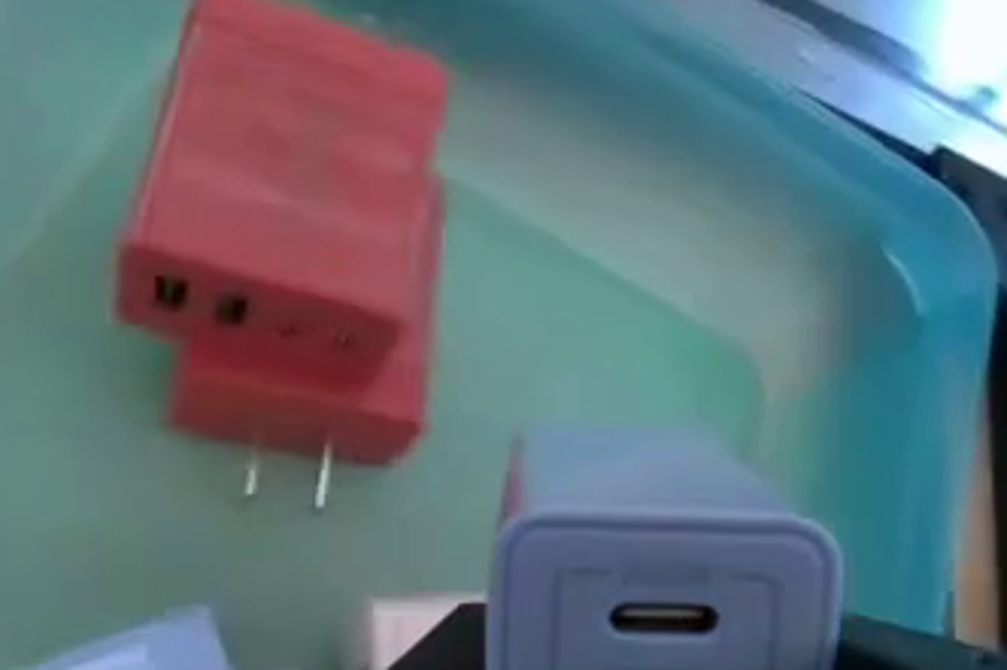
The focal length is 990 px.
Q1. With focus locked on the lavender charger block @ (656, 653), does the red block @ (274, 225) sit in front of the focus or behind the focus?
A1. Behind the focus.

Q2. If the gripper always grabs whichever remaining object is closest to the camera, would it grab the lavender charger block @ (656, 653) later than the red block @ (274, 225)?
A2. No.

Q3. To pass between the red block @ (274, 225) and the lavender charger block @ (656, 653) without going around either, which side of the lavender charger block @ (656, 653) should the fingers skim past, right or left?
A3. Left.

Q4. If the red block @ (274, 225) were pushed straight away from the lavender charger block @ (656, 653), which way would it move from the camera's view, right or left?
A4. Left.

Q5. If you read the image row by row starting at the bottom edge, which of the lavender charger block @ (656, 653) or the red block @ (274, 225) comes up first?
A5. The lavender charger block.

